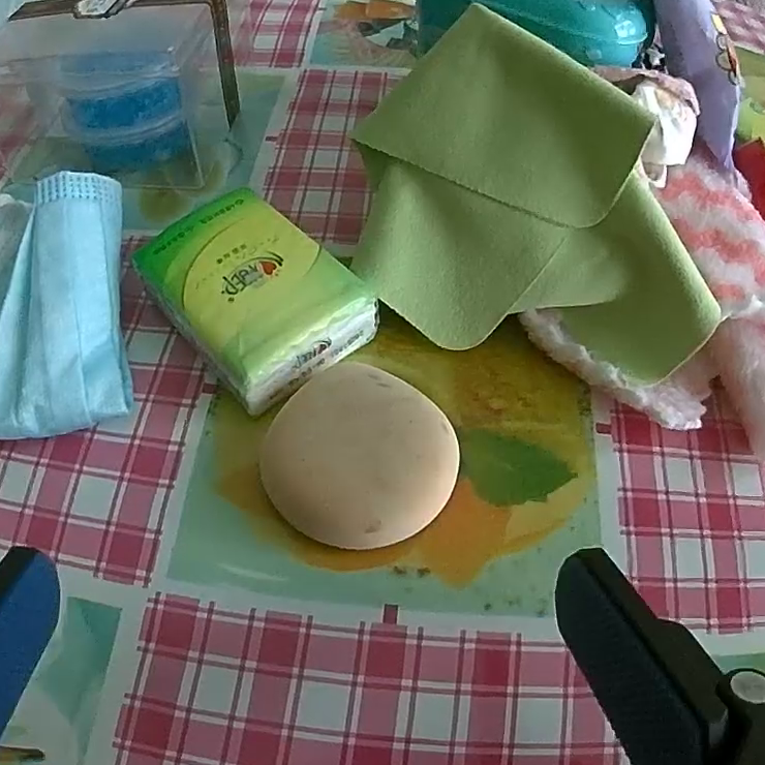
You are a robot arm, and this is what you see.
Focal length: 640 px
- For a robot that picked up the round beige sponge located at (359, 456), which way would it carry it to reach the face mask located at (28, 309), left or right in the frame?
= left
- Is the round beige sponge located at (359, 456) narrow enough for the robot's fingers, which open to 2cm?
= no
- On the screen, to get to the round beige sponge located at (359, 456), which vertical direction does the face mask located at (28, 309) need to take?
= down
